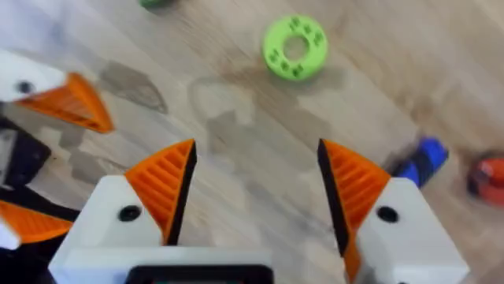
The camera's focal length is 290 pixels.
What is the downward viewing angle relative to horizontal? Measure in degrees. 77
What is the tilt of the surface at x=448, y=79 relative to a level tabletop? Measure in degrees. 0
